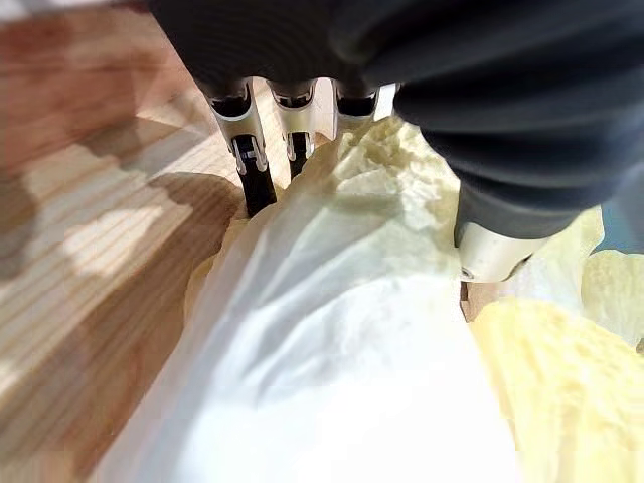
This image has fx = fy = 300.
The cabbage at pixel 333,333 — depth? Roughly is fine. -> That's 0.08 m.
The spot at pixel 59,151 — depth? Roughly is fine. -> That's 0.15 m.
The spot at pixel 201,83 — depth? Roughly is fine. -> That's 0.10 m.
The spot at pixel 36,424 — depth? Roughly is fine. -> That's 0.10 m.
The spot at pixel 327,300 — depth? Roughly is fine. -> That's 0.09 m.
